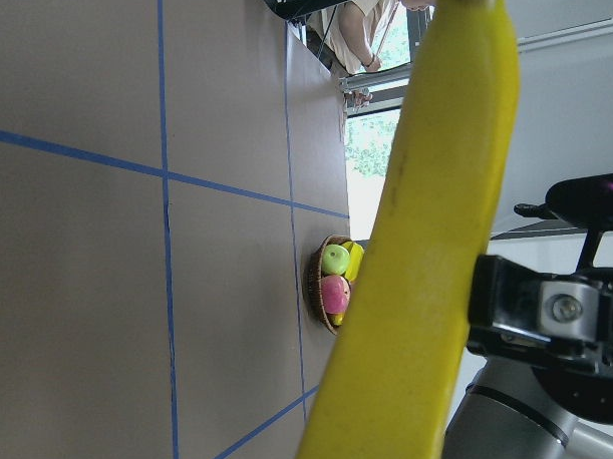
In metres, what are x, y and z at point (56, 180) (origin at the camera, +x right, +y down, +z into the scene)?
(-0.247, -0.048, 0.459)

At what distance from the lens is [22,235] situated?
421mm

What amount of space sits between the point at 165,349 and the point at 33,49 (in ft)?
1.19

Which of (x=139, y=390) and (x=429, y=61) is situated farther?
(x=139, y=390)

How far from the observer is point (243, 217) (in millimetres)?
792

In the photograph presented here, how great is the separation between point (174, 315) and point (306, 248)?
47.0 cm

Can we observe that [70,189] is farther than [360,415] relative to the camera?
Yes

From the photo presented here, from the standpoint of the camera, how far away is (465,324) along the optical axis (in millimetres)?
144

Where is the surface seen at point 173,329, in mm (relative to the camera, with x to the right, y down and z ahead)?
(-173, 129, 602)

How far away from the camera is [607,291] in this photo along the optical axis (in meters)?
0.16

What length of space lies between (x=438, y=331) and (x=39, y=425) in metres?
0.42

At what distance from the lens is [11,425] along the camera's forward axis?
39.6cm

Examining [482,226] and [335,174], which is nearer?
[482,226]

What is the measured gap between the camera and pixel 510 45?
154mm

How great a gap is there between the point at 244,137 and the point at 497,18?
0.69 m

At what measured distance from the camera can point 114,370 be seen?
507 mm

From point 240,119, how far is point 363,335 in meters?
0.72

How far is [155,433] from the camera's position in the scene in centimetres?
55.4

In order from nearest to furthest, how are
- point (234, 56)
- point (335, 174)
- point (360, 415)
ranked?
1. point (360, 415)
2. point (234, 56)
3. point (335, 174)

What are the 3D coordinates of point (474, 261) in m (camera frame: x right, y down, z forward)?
(0.052, 0.010, 0.145)

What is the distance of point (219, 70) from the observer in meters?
0.76

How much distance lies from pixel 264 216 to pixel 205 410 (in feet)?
1.17

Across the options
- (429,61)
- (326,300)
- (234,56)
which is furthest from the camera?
(326,300)
